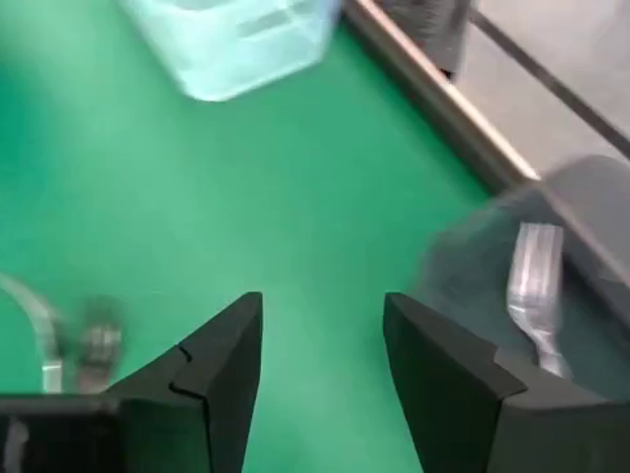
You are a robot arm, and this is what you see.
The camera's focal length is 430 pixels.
How far does the hand have to reach forward to get level with the fork @ (534, 296)? Roughly is fine.

3 inches.

Which side of the fingers is the fork @ (534, 296) on, and how far over? Roughly is fine.

4 inches to the right.

